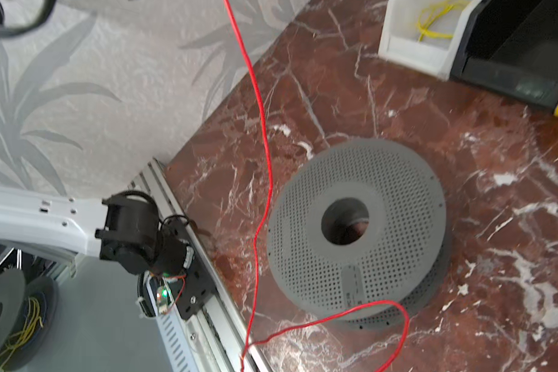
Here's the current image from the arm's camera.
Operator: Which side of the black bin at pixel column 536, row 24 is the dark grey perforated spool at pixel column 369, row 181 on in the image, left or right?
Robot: Left.
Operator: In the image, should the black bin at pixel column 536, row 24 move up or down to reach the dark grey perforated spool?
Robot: Down.
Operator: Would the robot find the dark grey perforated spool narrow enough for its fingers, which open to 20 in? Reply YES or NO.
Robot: YES.
